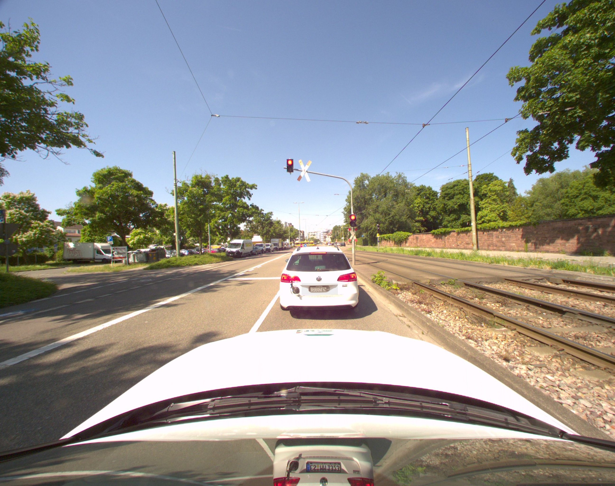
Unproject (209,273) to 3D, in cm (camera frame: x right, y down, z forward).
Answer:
(-581, 179, 1313)

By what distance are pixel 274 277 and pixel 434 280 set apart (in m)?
6.44

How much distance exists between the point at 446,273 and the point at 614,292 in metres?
3.97

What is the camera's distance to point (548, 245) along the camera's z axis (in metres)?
14.4

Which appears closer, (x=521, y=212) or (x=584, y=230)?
(x=584, y=230)

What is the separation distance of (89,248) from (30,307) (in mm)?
36503

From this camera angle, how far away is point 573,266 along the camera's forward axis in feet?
27.3

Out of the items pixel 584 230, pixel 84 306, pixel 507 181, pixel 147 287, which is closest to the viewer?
pixel 84 306

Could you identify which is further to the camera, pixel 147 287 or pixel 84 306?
pixel 147 287

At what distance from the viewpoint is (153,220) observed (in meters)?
27.2

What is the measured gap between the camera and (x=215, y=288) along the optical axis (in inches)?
316

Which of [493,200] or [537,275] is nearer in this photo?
[537,275]

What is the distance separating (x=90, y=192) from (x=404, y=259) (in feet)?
90.1

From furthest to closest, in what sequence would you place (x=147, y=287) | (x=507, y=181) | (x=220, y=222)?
(x=507, y=181) → (x=220, y=222) → (x=147, y=287)

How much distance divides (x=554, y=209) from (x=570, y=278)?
76.4 m

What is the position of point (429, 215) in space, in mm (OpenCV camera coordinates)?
(38675, -8367, 75655)

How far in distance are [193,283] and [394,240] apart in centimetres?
3749

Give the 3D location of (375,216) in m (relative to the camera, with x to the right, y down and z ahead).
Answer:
(14.10, -5.41, 50.78)

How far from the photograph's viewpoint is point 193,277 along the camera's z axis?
11.5 metres

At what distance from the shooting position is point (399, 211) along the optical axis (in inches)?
1973

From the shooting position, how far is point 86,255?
33996mm

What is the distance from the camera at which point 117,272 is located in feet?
59.4

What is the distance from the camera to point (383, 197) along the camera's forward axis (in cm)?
5292
